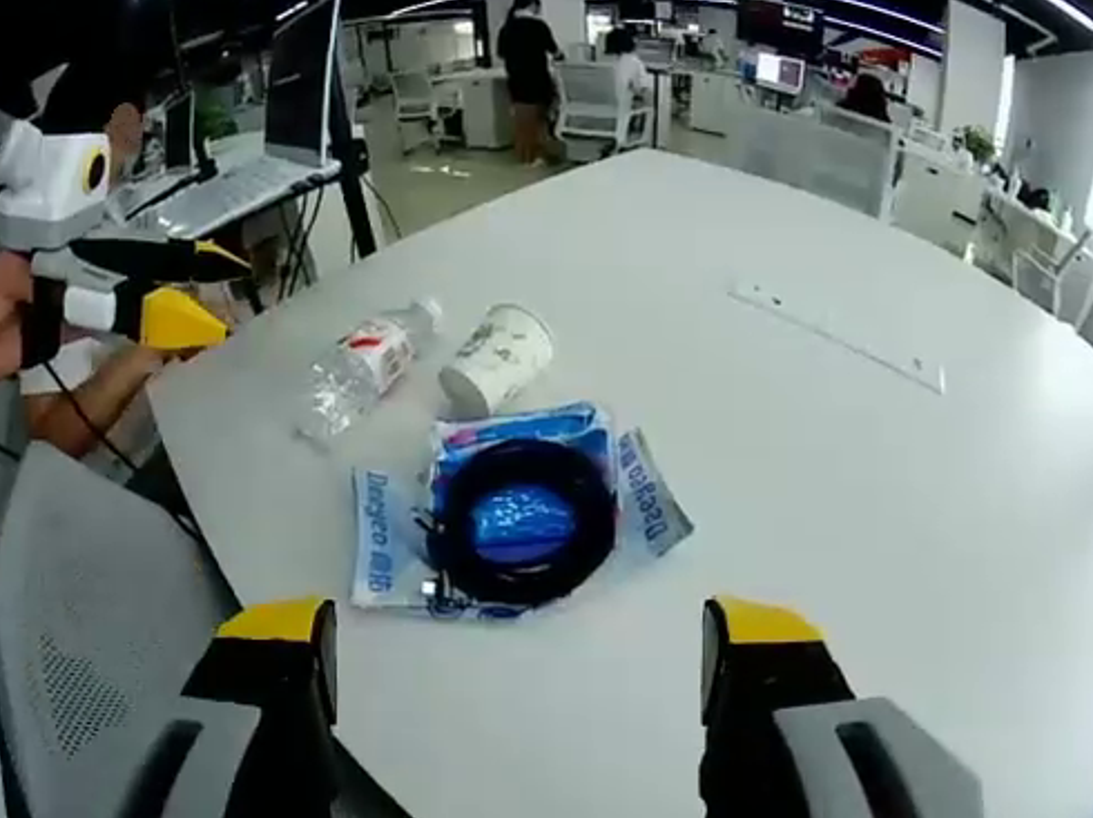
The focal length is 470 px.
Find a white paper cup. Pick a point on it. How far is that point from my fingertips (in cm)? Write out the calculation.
Where the fingertips would meet: at (544, 585), depth: about 12.8 cm
White paper cup: at (507, 353), depth: about 36.0 cm
Ahead = object depth - fingertip depth = 36.0 - 12.8 = 23.2 cm
Right of the fingertips: about -1.0 cm
Down from the fingertips: about -8.6 cm
Distance = sqrt(ahead^2 + right^2 + down^2) = sqrt(23.2^2 + (-1.0)^2 + (-8.6)^2) = 24.8 cm
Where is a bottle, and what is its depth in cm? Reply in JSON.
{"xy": [366, 362], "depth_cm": 37.5}
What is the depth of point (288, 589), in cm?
27.2
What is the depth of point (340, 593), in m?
0.27
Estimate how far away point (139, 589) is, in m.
0.22
